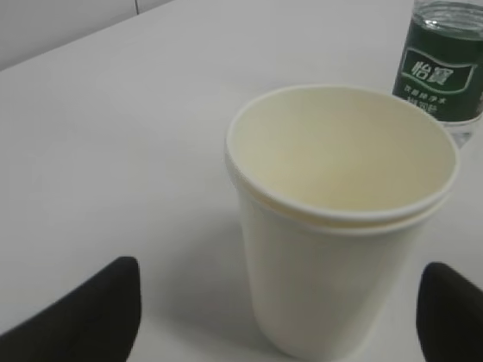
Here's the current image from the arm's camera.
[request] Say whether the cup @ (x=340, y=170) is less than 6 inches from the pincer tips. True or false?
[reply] true
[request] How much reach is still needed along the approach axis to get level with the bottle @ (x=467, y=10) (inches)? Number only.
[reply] 6.0
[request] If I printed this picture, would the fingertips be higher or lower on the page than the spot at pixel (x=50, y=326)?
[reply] higher
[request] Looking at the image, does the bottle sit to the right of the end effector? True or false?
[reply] true
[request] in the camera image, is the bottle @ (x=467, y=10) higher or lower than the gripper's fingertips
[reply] higher
